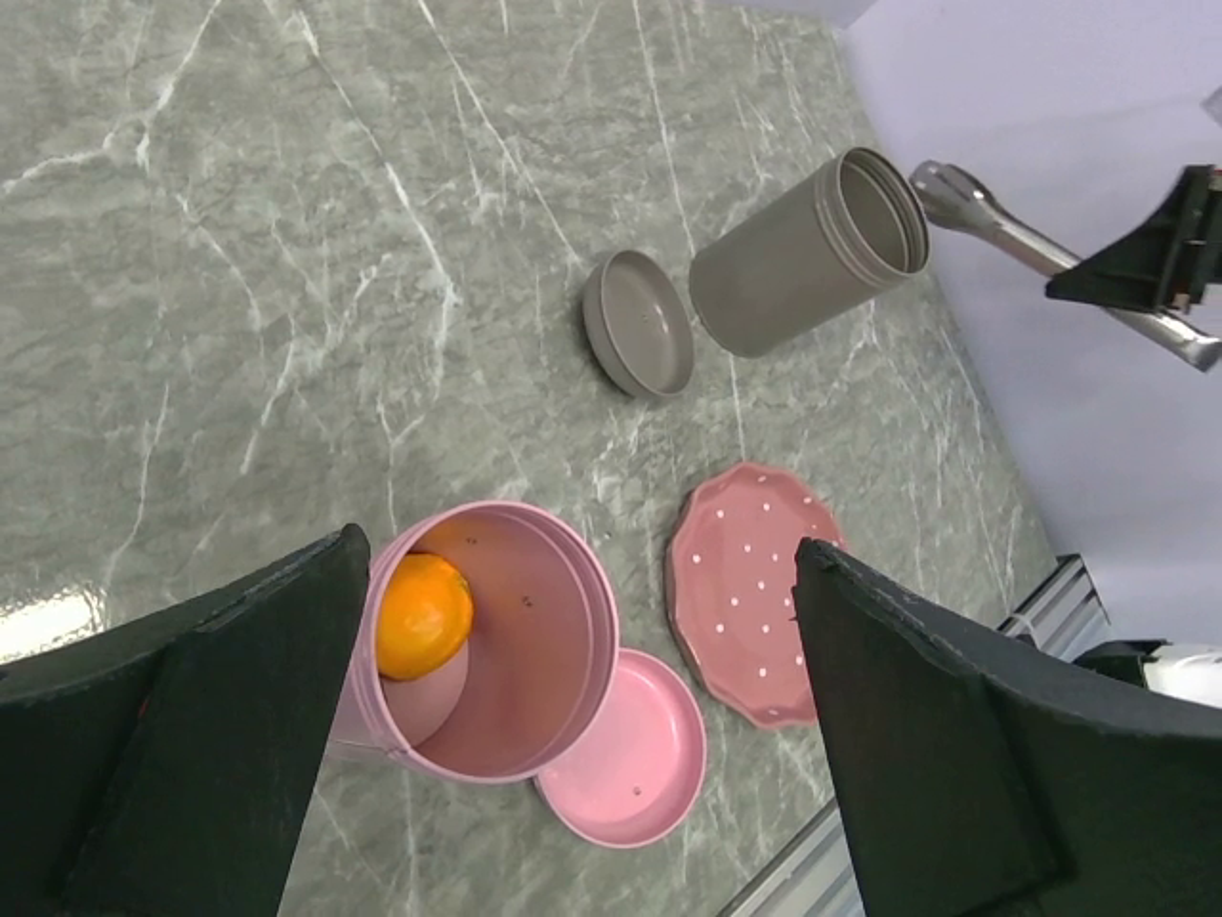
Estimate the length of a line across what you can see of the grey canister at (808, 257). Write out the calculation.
Physical size ≈ 9.7 cm
Edges: (776, 199), (839, 314)
Size in pixels = √((839 - 776)² + (314 - 199)²) = 131 px
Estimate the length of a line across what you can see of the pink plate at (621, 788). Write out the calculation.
Physical size ≈ 10.7 cm
Edges: (585, 837), (684, 685)
Size in pixels = √((684 - 585)² + (837 - 685)²) = 181 px
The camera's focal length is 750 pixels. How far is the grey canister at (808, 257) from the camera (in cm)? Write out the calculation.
Depth = focal length · physical size / size in pixels = 750 · 9.7 / 131 = 55.5 cm
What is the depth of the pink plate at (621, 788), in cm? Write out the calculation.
Depth = focal length · physical size / size in pixels = 750 · 10.7 / 181 = 44.3 cm
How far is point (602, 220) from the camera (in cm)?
58.5
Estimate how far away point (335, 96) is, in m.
0.48
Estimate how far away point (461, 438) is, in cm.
46.7
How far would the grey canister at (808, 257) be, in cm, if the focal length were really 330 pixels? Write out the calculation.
Depth = focal length · physical size / size in pixels = 330 · 9.7 / 131 = 24.4 cm
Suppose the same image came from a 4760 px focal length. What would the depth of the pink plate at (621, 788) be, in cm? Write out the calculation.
Depth = focal length · physical size / size in pixels = 4760 · 10.7 / 181 = 281.4 cm
